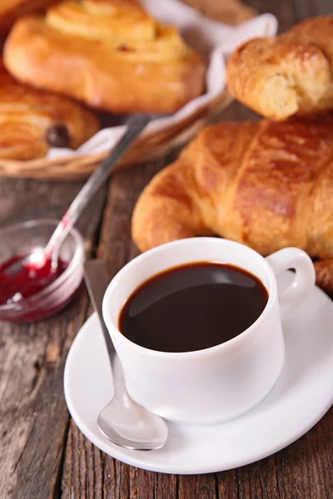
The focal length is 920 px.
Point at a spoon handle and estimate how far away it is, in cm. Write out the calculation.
Position in the image: (96, 180)
Edge pixels: (47, 254), (145, 114)
Size in the image = √((145 − 47)² + (254 − 114)²) = 171 px
Real size ≈ 11.1 cm
Distance = focal length × real size / size in the image = 920 × 11.1 / 171 = 59.7 cm
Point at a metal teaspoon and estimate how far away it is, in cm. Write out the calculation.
Position in the image: (122, 407)
Edge pixels: (87, 260), (139, 450)
Size in the image = √((139 − 87)² + (450 − 260)²) = 197 px
Real size ≈ 9.2 cm
Distance = focal length × real size / size in the image = 920 × 9.2 / 197 = 43.0 cm
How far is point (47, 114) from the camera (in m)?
0.640
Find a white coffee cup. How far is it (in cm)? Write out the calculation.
Position in the image: (220, 363)
Edge pixels: (141, 403), (296, 249)
Size in the image = √((296 − 141)² + (403 − 249)²) = 218 px
Real size ≈ 10.0 cm
Distance = focal length × real size / size in the image = 920 × 10.0 / 218 = 42.2 cm
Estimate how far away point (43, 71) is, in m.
0.651
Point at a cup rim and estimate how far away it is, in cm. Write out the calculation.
Position in the image: (194, 352)
Edge pixels: (102, 310), (275, 290)
Size in the image = √((275 − 102)² + (310 − 290)²) = 174 px
Real size ≈ 8.0 cm
Distance = focal length × real size / size in the image = 920 × 8.0 / 174 = 42.3 cm
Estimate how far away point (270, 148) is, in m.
0.517
